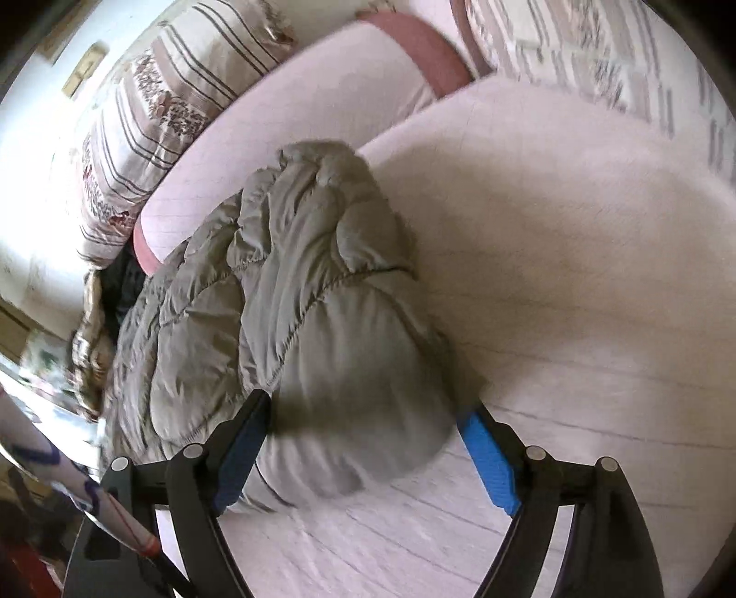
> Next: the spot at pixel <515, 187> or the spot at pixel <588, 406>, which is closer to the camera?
the spot at pixel <588, 406>
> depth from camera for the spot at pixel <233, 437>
approximately 77 mm
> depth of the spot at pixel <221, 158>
approximately 404 mm
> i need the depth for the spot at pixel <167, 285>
approximately 240 mm
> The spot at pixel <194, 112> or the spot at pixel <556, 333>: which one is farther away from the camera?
the spot at pixel <194, 112>
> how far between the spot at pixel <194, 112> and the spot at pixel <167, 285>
approximately 387 mm
